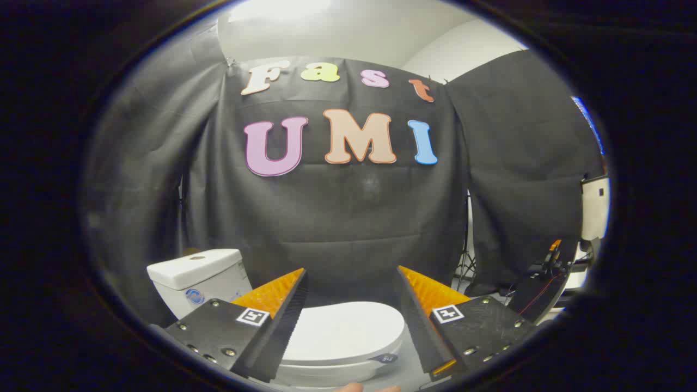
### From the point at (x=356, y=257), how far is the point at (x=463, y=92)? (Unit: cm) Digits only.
148.2

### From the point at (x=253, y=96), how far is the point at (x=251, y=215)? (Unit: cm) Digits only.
74.8

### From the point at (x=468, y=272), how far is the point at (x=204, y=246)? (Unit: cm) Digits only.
158.9

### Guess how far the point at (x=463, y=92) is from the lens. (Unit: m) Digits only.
0.893

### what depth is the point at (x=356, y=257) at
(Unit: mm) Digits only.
751

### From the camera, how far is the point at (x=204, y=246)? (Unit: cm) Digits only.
54.0

